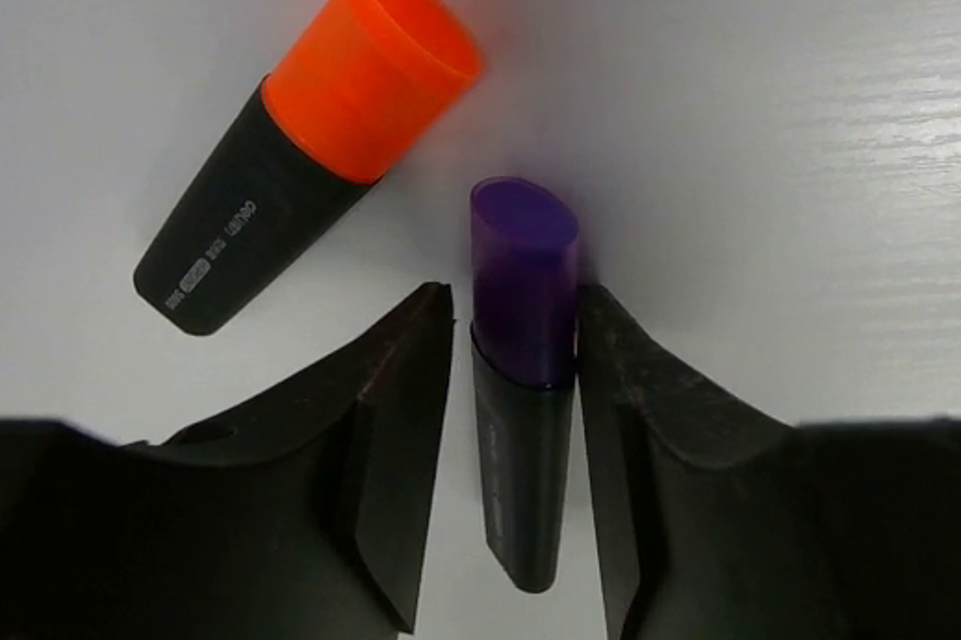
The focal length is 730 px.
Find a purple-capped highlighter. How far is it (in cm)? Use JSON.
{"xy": [522, 227], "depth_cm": 12.7}
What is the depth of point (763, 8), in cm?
11.2
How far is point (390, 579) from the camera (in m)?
0.098
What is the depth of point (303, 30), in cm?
13.4
